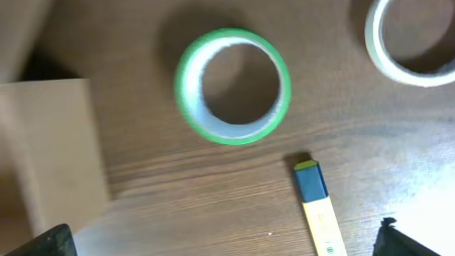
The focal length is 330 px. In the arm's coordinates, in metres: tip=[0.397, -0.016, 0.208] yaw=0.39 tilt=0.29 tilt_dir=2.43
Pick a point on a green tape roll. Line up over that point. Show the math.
Green tape roll: at (222, 132)
Where the gripper would land: (254, 129)
Error right in the picture ≈ -0.027 m
Error up in the picture ≈ -0.005 m
Picture right, in the arm's axes = (cos(yaw), sin(yaw)) = (cos(0.39), sin(0.39)) = (0.925, 0.380)
Picture up, in the arm's axes = (-sin(yaw), cos(yaw)) = (-0.380, 0.925)
Move = error right * picture right + error up * picture up = -0.027 * (0.925, 0.380) + (-0.005) * (-0.380, 0.925) = (-0.023, -0.015) m
New position = tip + move = (0.397, -0.016) + (-0.023, -0.015) = (0.374, -0.031) m
Length of the move = sqrt((-0.023)^2 + (-0.015)^2) = 0.027 m
Lined up already (within 0.02 m)? 0.027 >= 0.02, so no
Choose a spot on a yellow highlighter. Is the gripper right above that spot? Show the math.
Yellow highlighter: at (316, 202)
Where the gripper would land: (254, 129)
Error right in the picture ≈ 0.056 m
Error up in the picture ≈ -0.072 m
Picture right, in the arm's axes = (cos(yaw), sin(yaw)) = (cos(0.39), sin(0.39)) = (0.925, 0.380)
Picture up, in the arm's axes = (-sin(yaw), cos(yaw)) = (-0.380, 0.925)
Move = error right * picture right + error up * picture up = 0.056 * (0.925, 0.380) + (-0.072) * (-0.380, 0.925) = (0.079, -0.045) m
New position = tip + move = (0.397, -0.016) + (0.079, -0.045) = (0.476, -0.061) m
Length of the move = sqrt(0.079^2 + (-0.045)^2) = 0.091 m
Lined up (within 0.02 m)? 0.091 >= 0.02, so no
